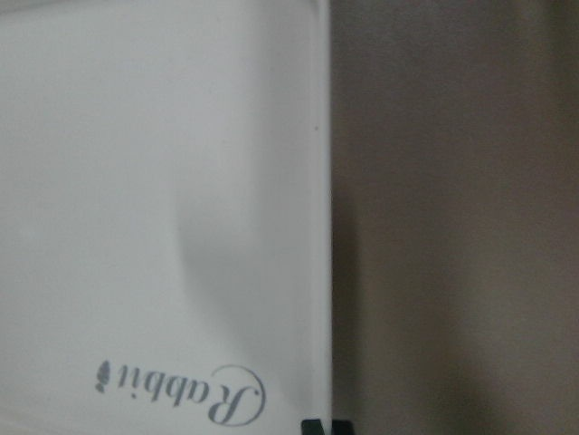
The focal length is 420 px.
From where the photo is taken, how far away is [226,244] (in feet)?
0.627

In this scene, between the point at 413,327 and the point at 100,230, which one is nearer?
the point at 100,230

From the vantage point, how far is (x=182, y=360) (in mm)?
195

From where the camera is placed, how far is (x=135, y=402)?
0.202 metres

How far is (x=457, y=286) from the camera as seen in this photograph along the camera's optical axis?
10.35 inches

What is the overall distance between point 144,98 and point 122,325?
0.366 ft

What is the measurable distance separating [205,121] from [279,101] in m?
0.036

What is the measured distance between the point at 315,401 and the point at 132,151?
5.70 inches

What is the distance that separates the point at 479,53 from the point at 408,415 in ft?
0.766

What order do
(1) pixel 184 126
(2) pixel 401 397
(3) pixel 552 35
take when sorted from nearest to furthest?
(1) pixel 184 126, (3) pixel 552 35, (2) pixel 401 397

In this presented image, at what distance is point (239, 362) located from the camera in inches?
7.39

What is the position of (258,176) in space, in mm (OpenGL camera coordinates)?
(-15, 18, -189)

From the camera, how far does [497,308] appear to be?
258mm

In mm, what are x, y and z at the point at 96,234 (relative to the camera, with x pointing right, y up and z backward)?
(-98, -9, -211)

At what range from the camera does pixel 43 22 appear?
0.223 m

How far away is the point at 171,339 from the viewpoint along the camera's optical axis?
0.645 ft

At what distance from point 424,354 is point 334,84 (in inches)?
7.27

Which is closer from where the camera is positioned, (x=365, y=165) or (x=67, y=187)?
(x=67, y=187)

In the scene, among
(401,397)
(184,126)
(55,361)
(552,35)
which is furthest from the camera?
(401,397)

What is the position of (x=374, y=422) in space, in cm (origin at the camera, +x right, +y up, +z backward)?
(5.7, -14.0, -28.4)

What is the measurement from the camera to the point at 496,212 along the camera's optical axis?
25.4cm

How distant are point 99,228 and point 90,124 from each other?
0.053 m

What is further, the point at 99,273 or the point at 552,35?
the point at 552,35
